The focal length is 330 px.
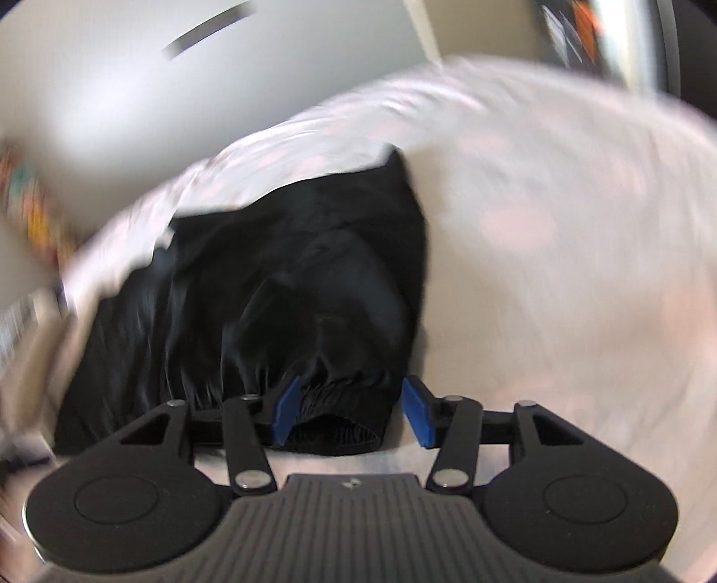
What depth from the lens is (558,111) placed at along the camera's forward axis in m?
0.390

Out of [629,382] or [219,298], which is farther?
[219,298]

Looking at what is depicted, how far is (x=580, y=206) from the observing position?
0.254 m

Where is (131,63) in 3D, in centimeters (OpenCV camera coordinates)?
(-119.0, -126.8, 113.8)

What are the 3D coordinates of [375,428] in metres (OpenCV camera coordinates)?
(0.011, 0.064, 0.162)

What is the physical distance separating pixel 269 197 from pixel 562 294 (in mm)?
389

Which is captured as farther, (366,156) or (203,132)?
(203,132)

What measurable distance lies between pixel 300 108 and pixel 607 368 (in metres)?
1.779

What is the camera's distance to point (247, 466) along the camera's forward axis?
0.197ft

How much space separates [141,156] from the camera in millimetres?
1499

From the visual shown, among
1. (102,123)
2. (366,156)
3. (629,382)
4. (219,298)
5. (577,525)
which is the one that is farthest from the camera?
(102,123)

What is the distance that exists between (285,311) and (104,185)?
2060 mm

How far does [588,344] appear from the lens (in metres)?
0.178

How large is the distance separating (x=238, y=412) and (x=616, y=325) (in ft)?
0.748

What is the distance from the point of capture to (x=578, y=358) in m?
0.176

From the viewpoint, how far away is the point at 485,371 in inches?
7.82

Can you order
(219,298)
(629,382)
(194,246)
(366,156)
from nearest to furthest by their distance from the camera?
(629,382) < (219,298) < (194,246) < (366,156)

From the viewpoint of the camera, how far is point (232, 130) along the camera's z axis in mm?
1542

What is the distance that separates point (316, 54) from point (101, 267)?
1.414 metres

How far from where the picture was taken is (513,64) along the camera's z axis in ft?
2.110

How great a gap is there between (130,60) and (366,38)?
1270 mm

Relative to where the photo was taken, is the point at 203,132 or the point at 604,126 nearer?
the point at 604,126

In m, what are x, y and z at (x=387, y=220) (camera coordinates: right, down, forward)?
(0.032, -0.078, 0.313)
